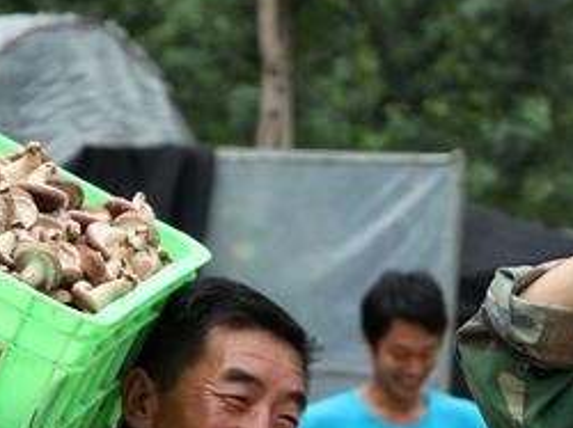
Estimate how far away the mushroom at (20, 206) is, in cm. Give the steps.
Endpoints: (15, 184), (27, 228)
Physical span ~ 6.2 cm
Span in the image = sqrt((27 - 15)**2 + (228 - 184)**2) = 46 px
Focal length ~ 2000 px
Distance = focal length * physical span / span in the image = 2000 * 6.2 / 46 = 269.6 cm
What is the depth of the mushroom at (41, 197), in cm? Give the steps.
Endpoints: (13, 186), (68, 199)
Physical span ~ 8.0 cm
Span in the image = sqrt((68 - 13)**2 + (199 - 186)**2) = 57 px
Distance = focal length * physical span / span in the image = 2000 * 8.0 / 57 = 280.7 cm
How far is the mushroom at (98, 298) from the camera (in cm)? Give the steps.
Endpoints: (70, 290), (133, 286)
Physical span ~ 8.4 cm
Span in the image = sqrt((133 - 70)**2 + (290 - 286)**2) = 63 px
Distance = focal length * physical span / span in the image = 2000 * 8.4 / 63 = 266.7 cm
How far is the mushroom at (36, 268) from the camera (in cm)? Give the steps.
Endpoints: (43, 244), (43, 293)
Physical span ~ 6.3 cm
Span in the image = 293 - 244 = 49 px
Distance = focal length * physical span / span in the image = 2000 * 6.3 / 49 = 257.1 cm
